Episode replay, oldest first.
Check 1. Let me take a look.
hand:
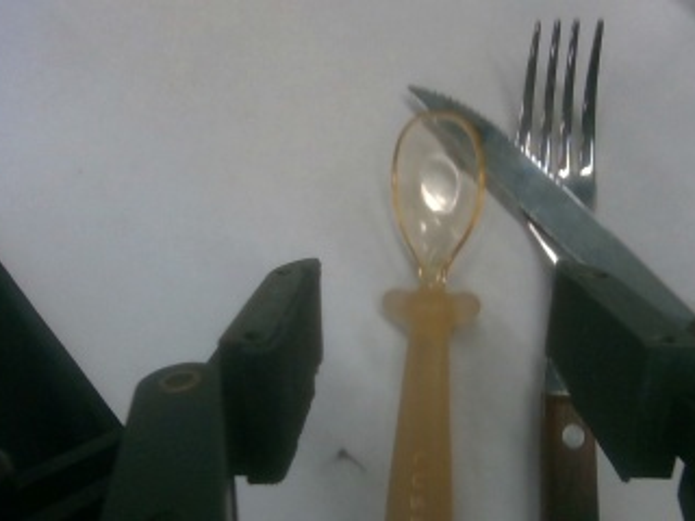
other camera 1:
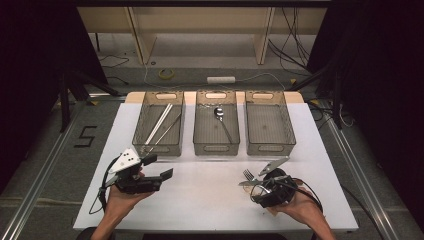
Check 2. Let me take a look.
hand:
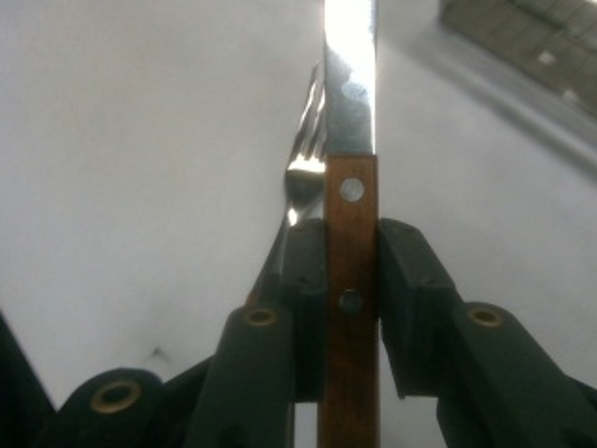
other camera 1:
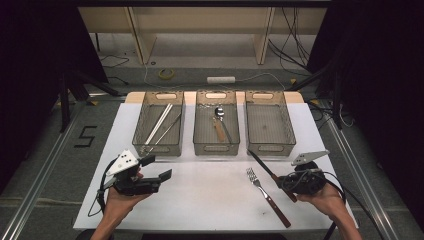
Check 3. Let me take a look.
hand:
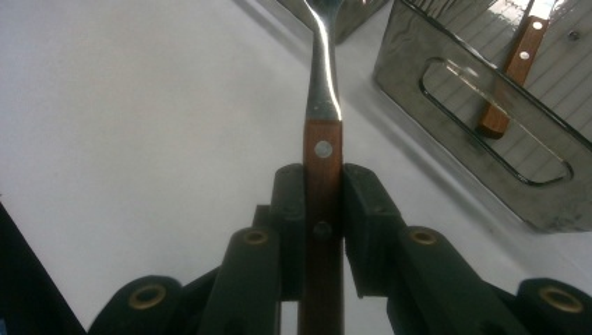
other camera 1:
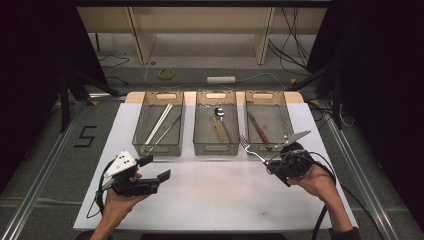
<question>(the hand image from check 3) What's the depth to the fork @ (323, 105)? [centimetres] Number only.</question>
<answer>8.7</answer>
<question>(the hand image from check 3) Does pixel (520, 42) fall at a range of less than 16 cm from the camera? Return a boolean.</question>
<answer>false</answer>
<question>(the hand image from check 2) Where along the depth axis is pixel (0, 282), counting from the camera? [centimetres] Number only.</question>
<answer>19.6</answer>
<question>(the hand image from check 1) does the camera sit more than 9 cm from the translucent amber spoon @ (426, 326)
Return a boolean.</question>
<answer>true</answer>
